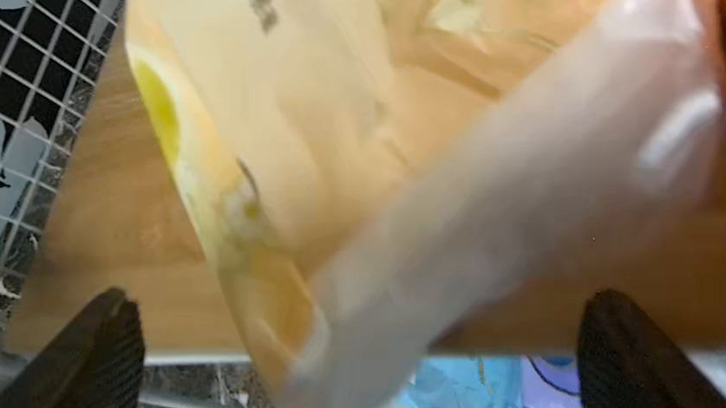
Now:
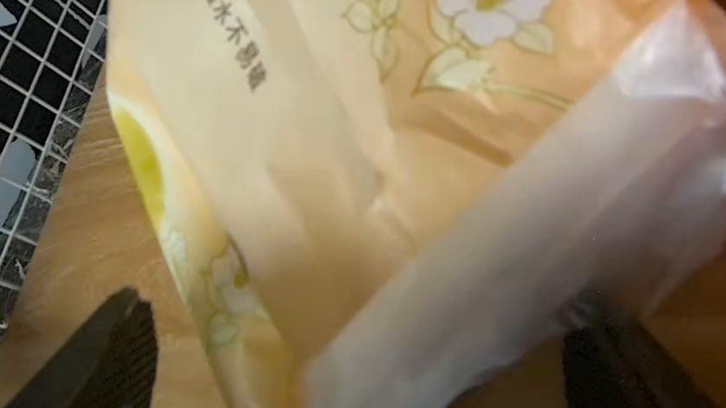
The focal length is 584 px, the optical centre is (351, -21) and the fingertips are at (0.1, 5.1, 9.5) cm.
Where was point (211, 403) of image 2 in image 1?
[221, 319]
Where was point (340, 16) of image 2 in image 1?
out of view
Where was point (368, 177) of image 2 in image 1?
[370, 109]
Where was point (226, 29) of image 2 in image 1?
out of view
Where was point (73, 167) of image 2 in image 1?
[87, 128]
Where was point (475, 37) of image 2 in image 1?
out of view
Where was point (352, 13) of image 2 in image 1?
out of view
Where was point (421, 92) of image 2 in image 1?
[421, 33]
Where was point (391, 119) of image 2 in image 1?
[393, 57]
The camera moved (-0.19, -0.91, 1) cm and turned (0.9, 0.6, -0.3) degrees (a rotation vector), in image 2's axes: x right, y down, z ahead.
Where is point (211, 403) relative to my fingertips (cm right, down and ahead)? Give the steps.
In image 1: (221, 319)
Lens distortion: small
With the camera's turn undone = (221, 319) rotated by (-0.9, -0.6, 0.3) degrees = (211, 332)
Shift in y = 332 - 403 = -71 px
Pixels from centre = 332 - (-21) = 353 px
Depth = (focal length * move down - pixels from centre * move ahead) / shift = (584 * (-0.91) - 353 * 1) / (-71) = (-531.44 - 353) / (-71) = -884.44 / (-71) = 12.5 cm
Right of the camera ≈ -3.0 cm
Down from the camera ≈ 8.5 cm
From the fingertips = (right, down, depth) - fingertips = (-3.0, 8.5, 12.5) - (0.1, 5.1, 9.5) = (-3.1, 3.4, 3.0) cm
Is that point where the fingertips would close? no
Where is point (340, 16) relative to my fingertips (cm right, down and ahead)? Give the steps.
In image 1: out of view, so can't triangulate
Depth ≈ 9.3 cm
Right of the camera = (x - centre x) * depth / focal length = (340 - 351) * 9.3 / 584 = -0.2 cm
Down from the camera = (y - centre y) * depth / focal length = (16 - (-21)) * 9.3 / 584 = 0.6 cm
From the fingertips = (right, down, depth) - fingertips = (-0.2, 0.6, 9.3) - (0.1, 5.1, 9.5) = (-0.3, -4.5, -0.2) cm
Is that point where the fingertips would close? no
